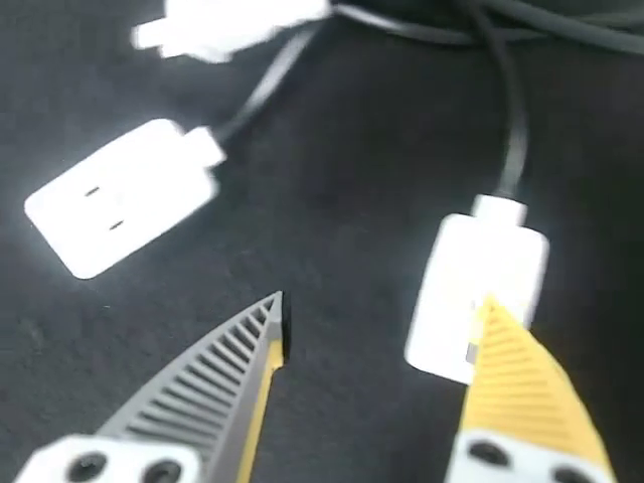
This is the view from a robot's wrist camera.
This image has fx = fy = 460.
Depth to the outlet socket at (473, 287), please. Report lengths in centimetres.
Estimated at 13.4 centimetres.
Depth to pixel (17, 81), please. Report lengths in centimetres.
Estimated at 14.8 centimetres.
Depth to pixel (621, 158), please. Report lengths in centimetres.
Estimated at 14.3 centimetres.
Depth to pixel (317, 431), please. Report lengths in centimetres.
Estimated at 17.3 centimetres.
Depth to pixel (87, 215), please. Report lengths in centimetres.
Estimated at 13.5 centimetres.
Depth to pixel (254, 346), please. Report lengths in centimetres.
Estimated at 10.4 centimetres.
